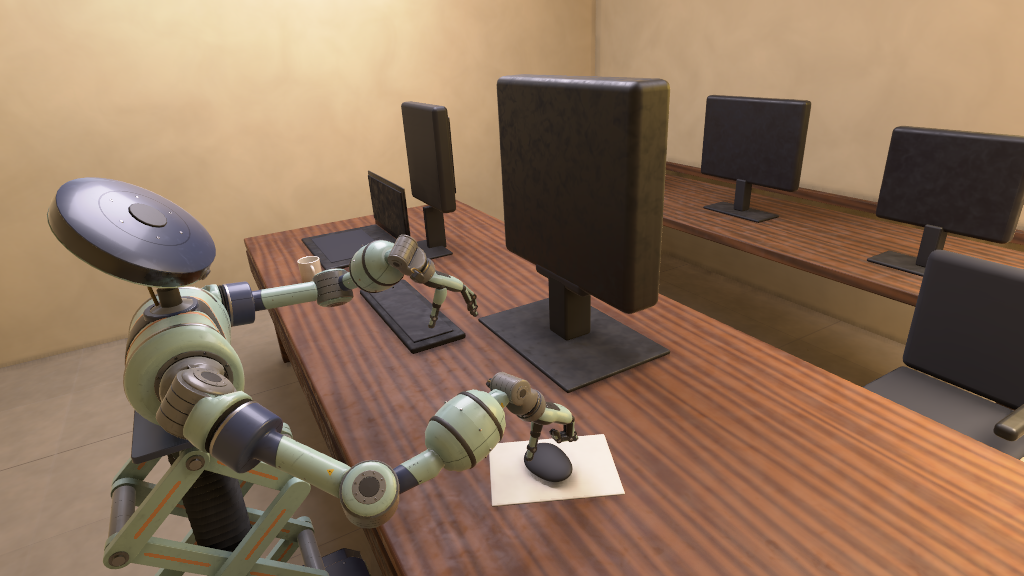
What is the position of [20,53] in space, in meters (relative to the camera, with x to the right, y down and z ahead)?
(-2.586, -1.234, 2.982)

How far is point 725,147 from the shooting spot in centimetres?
296.2

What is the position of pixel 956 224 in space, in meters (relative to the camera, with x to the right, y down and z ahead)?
(1.606, -0.229, 2.048)

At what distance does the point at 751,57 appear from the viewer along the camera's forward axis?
3.493m

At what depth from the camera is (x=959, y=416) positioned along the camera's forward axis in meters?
1.712

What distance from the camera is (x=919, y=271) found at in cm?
213.9

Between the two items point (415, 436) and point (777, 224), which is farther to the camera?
point (777, 224)

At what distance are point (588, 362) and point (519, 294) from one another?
1.899 ft

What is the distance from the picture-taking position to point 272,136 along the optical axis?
12.171 ft

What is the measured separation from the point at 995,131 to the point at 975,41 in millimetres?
409

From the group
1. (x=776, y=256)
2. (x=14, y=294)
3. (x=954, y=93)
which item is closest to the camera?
(x=776, y=256)

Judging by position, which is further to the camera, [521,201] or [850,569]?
[521,201]

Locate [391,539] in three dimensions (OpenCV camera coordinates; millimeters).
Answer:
(-236, 493, 1111)

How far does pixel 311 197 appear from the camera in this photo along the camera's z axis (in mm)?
3957

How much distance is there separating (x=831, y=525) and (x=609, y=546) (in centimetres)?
43.2

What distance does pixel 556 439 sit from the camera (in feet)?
3.918

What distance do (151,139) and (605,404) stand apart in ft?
10.781

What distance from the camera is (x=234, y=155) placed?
3.634 meters

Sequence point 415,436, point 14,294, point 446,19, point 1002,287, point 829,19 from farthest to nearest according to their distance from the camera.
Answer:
point 446,19 → point 14,294 → point 829,19 → point 1002,287 → point 415,436

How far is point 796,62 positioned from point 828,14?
0.928 feet

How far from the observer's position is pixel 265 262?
2.648 metres

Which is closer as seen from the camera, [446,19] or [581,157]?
[581,157]

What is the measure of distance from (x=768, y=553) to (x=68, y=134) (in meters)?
3.901
